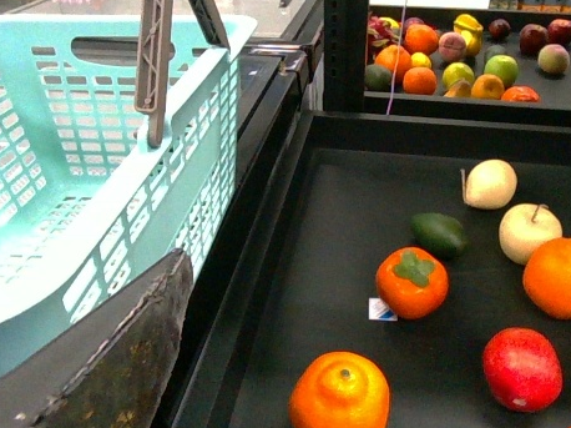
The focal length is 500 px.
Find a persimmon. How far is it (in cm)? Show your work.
Pixel: (410, 281)
Opposite edges: (387, 257), (437, 307)
Span in the image = sqrt((437 - 387)**2 + (307 - 257)**2) = 71 px
Actual span ~ 8.3 cm
Distance = focal length * actual span / span in the image = 500 * 8.3 / 71 = 58.5 cm
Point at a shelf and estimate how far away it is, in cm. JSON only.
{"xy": [319, 223], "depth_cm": 76.7}
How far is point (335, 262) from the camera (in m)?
0.694
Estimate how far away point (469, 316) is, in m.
0.616
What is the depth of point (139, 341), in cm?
8.0
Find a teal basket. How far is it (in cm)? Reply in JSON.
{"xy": [57, 174], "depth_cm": 54.3}
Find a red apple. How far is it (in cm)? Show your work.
Pixel: (521, 369)
Opposite edges: (488, 382), (558, 356)
Span in the image = sqrt((558 - 488)**2 + (382 - 356)**2) = 75 px
Actual span ~ 7.6 cm
Distance = focal length * actual span / span in the image = 500 * 7.6 / 75 = 50.7 cm
